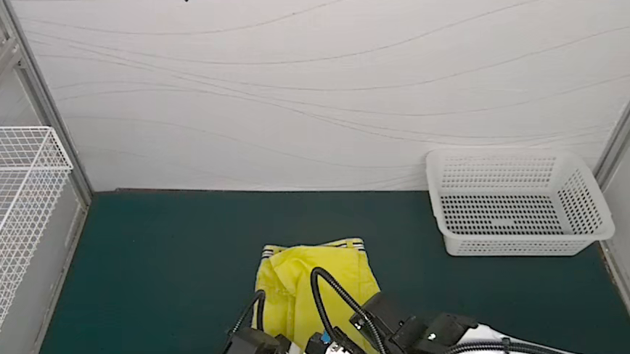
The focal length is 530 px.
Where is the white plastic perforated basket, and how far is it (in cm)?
(549, 203), 121.4 cm
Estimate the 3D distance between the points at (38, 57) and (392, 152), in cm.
72.8
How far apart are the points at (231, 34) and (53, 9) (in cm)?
30.7
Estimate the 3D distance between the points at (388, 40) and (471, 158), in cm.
35.2
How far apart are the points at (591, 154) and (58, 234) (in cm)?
120.3
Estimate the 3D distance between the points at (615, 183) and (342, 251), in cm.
65.6
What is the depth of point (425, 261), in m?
1.116
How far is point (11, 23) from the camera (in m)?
0.919
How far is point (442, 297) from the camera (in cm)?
111.9
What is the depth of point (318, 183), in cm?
124.8
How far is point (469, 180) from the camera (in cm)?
121.8
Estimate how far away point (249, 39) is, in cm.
97.6
